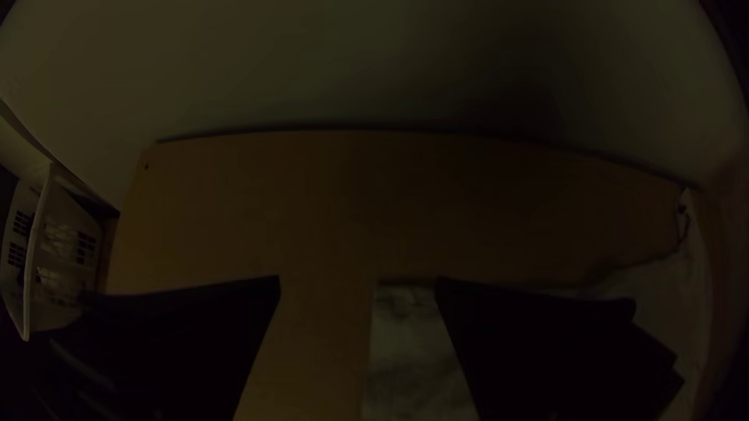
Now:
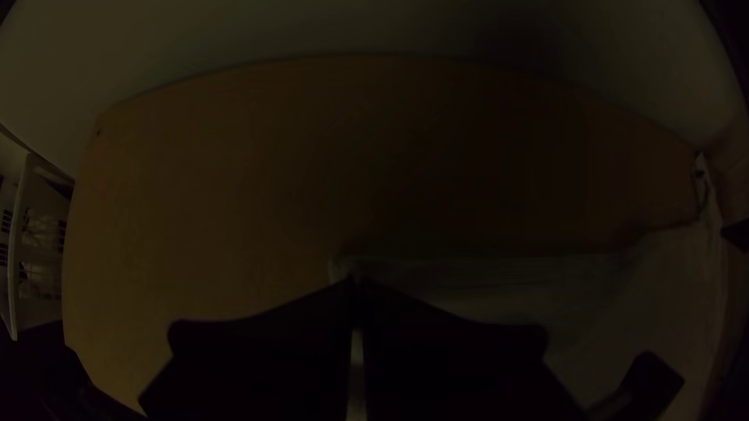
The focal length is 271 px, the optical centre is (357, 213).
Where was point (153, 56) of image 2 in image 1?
[204, 105]
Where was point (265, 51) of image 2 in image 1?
[309, 117]
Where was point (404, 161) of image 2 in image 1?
[421, 223]
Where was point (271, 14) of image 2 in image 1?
[317, 88]
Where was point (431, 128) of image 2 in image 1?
[441, 196]
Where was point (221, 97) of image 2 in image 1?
[274, 156]
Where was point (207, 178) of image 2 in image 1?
[269, 227]
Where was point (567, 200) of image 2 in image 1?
[543, 249]
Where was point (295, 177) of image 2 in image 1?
[342, 232]
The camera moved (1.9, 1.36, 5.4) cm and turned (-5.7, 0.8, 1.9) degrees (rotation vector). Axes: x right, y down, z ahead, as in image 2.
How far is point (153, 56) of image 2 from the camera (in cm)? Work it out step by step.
In image 1: (204, 105)
Lens distortion: too large to triangulate
Depth ≈ 15.0 cm
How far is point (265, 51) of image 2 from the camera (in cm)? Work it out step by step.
In image 1: (309, 117)
Lens distortion: too large to triangulate
Depth ≈ 17.0 cm
